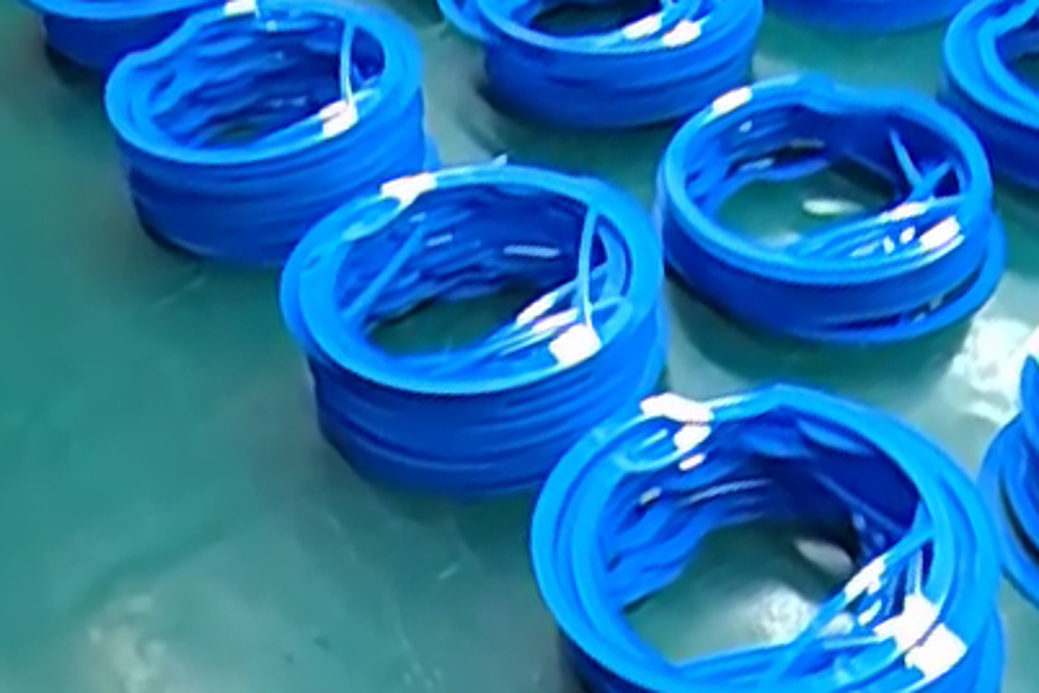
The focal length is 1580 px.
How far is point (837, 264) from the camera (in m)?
0.47
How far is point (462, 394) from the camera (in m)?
0.41
